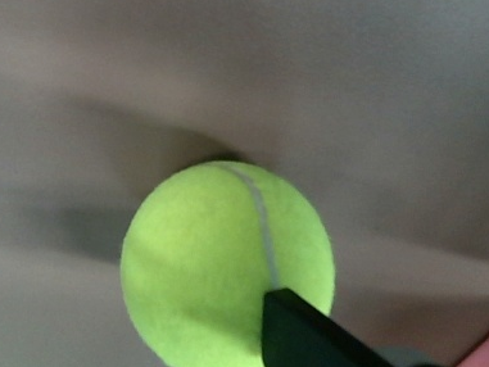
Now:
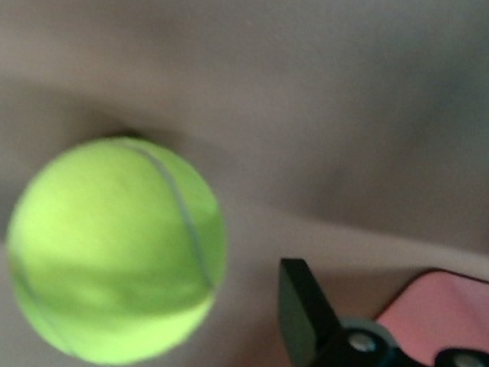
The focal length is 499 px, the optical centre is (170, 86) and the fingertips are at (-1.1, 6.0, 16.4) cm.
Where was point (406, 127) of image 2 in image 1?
out of view
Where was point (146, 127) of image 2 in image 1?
[255, 152]
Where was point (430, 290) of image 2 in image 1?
out of view
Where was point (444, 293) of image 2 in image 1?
out of view
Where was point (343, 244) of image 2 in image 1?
[449, 271]
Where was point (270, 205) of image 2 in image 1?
[377, 230]
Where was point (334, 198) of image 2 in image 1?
[441, 225]
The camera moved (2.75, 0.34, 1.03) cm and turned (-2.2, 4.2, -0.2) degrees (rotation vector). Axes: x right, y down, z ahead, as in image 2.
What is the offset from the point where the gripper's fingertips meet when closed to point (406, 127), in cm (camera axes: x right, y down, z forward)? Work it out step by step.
Same point in image 1: out of view, so can't triangulate
Estimated depth ≈ 17.3 cm
Right of the camera = (x - centre x) * depth / focal length = (406 - 170) * 17.3 / 499 = 8.2 cm
Down from the camera = (y - centre y) * depth / focal length = (127 - 86) * 17.3 / 499 = 1.4 cm
From the fingertips = (right, down, depth) - fingertips = (8.2, 1.4, 17.3) - (-1.1, 6.0, 16.4) = (9.3, -4.6, 0.9) cm
Between the fingers? no
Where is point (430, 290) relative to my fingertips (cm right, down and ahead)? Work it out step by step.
Same point in image 1: out of view, so can't triangulate
Estimated depth ≈ 21.3 cm
Right of the camera ≈ 11.3 cm
Down from the camera ≈ 8.8 cm
From the fingertips = (right, down, depth) - fingertips = (11.3, 8.8, 21.3) - (-1.1, 6.0, 16.4) = (12.4, 2.8, 4.9) cm
Between the fingers? no
